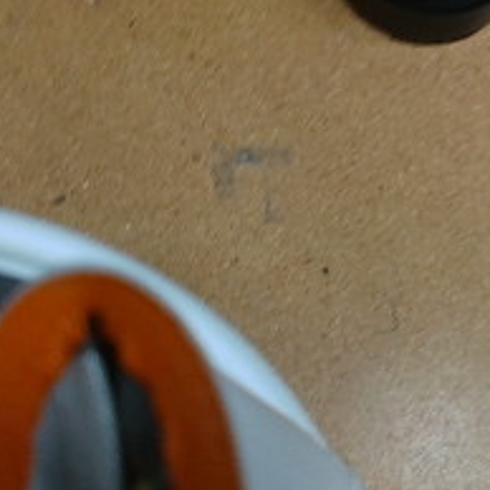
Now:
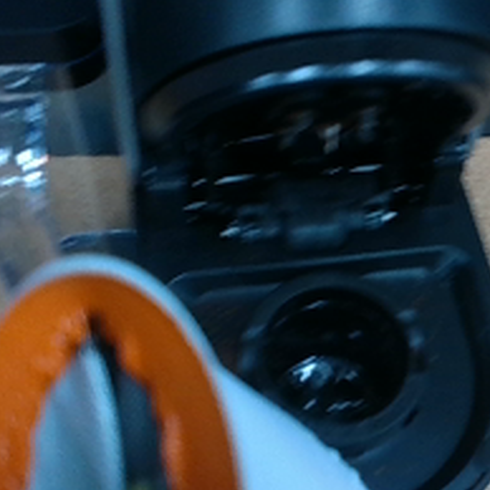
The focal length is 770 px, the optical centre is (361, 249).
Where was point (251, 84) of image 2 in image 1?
out of view
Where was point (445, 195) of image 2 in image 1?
out of view
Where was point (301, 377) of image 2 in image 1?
out of view
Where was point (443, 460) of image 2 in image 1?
out of view
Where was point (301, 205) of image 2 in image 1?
out of view
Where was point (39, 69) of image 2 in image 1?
out of view
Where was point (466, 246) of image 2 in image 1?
out of view
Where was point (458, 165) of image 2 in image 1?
out of view
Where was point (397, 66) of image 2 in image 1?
out of view
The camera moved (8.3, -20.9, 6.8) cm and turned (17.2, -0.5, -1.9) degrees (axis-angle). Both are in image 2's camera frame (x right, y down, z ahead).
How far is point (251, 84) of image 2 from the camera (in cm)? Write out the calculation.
In image 1: out of view, so can't triangulate
Estimated depth ≈ 17.8 cm
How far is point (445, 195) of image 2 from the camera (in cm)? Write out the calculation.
In image 1: out of view, so can't triangulate
Estimated depth ≈ 27.3 cm
